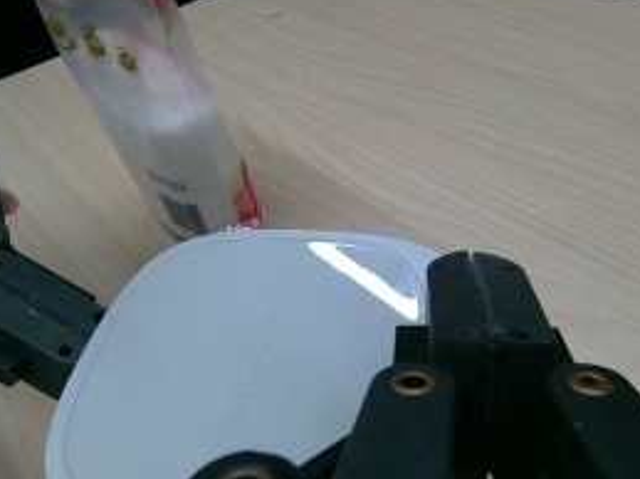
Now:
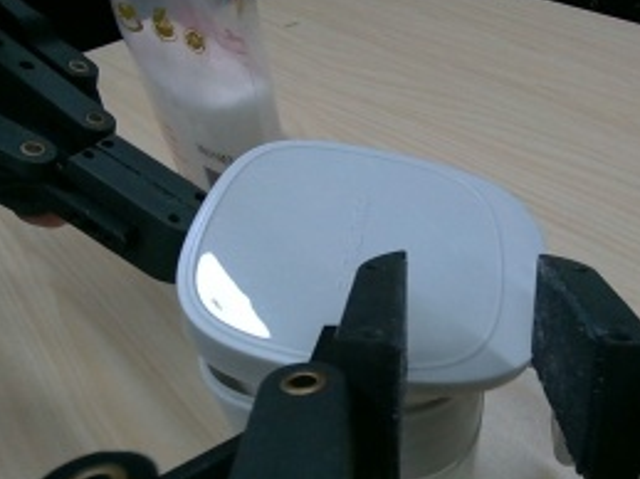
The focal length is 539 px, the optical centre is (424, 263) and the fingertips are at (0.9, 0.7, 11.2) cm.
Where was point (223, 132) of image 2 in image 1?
[172, 157]
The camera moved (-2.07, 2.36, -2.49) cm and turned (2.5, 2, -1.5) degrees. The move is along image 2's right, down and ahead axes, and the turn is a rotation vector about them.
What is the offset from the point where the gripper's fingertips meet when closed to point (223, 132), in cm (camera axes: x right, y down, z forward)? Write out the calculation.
Match in image 1: (172, 157)
Lens distortion: small
Without the rotation = (172, 157) rotated by (-2.5, -2, 1.5) degrees = (153, 173)
Shift in x = 153 - 223 = -70 px
Pixels from centre = 153 - 424 = -271 px
Depth = (focal length * move right - pixels from centre * move ahead) / shift = (539 * (-2.07) - (-271) * (-2.49)) / (-70) = (-1115.73 - 674.79) / (-70) = -1790.52 / (-70) = 25.6 cm
Right of the camera = (x - centre x) * depth / focal length = (223 - 424) * 25.6 / 539 = -9.5 cm
Down from the camera = (y - centre y) * depth / focal length = (132 - 263) * 25.6 / 539 = -6.2 cm
Offset = (right, down, depth) - fingertips = (-9.5, -6.2, 25.6) - (0.9, 0.7, 11.2) = (-10.4, -6.9, 14.4) cm
Between the fingers? no
